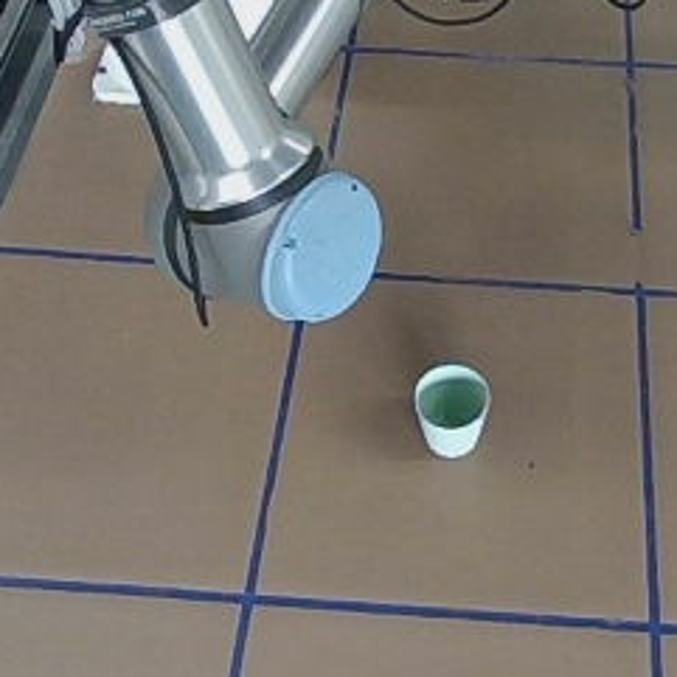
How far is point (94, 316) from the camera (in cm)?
122.3
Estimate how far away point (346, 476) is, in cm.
110.0
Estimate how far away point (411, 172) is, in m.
1.347
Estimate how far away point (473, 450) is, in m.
1.115
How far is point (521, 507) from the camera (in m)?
1.079
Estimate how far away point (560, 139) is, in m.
1.382
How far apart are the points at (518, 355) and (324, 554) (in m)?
0.314
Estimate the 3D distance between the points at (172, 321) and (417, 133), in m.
0.414
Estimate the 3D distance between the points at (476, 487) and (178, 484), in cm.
31.4
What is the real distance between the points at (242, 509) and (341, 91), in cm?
62.6
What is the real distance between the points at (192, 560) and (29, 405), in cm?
27.2
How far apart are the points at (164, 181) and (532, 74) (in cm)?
71.8
